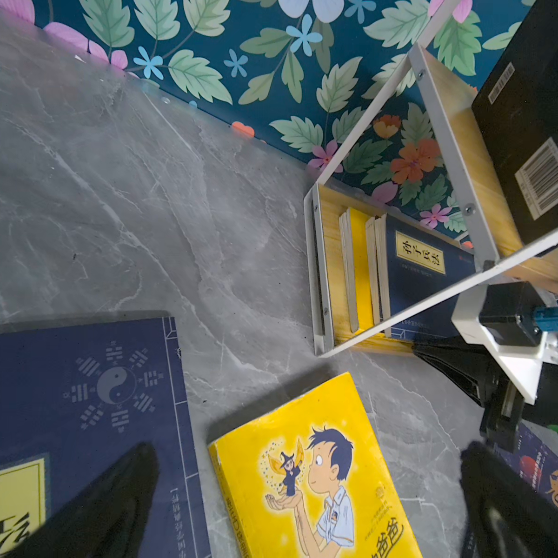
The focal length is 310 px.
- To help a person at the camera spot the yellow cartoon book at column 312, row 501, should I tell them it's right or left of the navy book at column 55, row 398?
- Right
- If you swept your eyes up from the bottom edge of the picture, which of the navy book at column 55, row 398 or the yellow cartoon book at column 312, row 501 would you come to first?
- The yellow cartoon book
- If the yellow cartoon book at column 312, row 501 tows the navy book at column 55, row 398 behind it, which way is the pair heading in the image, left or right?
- Right
